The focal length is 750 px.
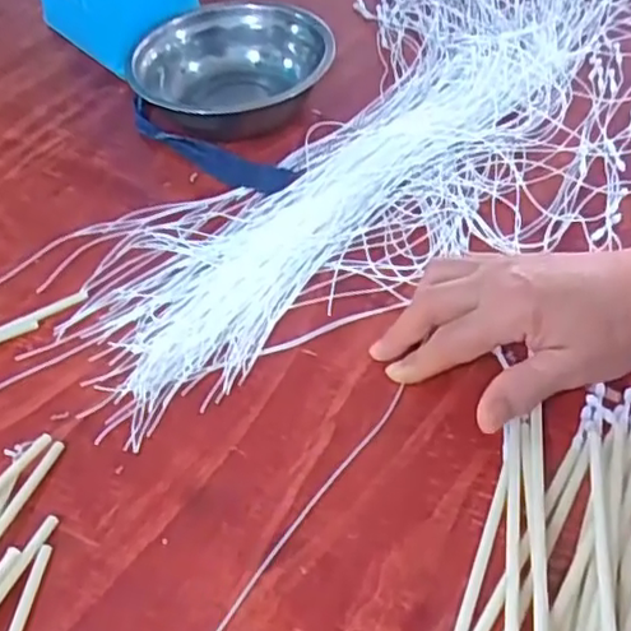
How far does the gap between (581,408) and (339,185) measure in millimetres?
219

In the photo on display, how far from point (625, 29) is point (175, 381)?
50.2 cm

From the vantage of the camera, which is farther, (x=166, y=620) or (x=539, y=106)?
(x=539, y=106)

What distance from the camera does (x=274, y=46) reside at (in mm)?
649

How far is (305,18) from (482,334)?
360 mm

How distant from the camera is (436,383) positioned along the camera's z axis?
1.364 feet

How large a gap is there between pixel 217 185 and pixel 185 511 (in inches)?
9.99

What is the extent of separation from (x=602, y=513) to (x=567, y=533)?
0.063ft

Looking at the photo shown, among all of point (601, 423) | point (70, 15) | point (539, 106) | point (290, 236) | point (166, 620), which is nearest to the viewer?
point (166, 620)

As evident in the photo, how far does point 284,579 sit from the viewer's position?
0.357 m

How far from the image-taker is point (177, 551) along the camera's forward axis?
0.369m

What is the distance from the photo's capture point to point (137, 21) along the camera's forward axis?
631mm

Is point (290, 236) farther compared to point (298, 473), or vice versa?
point (290, 236)

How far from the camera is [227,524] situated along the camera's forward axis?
378 mm

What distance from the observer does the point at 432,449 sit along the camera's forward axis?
15.66 inches

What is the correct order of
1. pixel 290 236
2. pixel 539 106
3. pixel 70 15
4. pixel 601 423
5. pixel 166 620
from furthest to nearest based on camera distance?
pixel 70 15
pixel 539 106
pixel 290 236
pixel 601 423
pixel 166 620

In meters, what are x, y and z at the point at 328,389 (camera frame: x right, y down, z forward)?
(0.007, 0.042, 0.428)

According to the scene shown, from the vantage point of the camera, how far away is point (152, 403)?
419mm

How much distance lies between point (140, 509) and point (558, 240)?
12.21 inches

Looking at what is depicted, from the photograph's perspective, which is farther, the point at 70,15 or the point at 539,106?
the point at 70,15

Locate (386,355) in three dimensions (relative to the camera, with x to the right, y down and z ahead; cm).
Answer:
(4.1, 2.3, 43.2)

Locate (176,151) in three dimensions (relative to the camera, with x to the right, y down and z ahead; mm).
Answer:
(-109, -129, 583)

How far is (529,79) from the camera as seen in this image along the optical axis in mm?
588
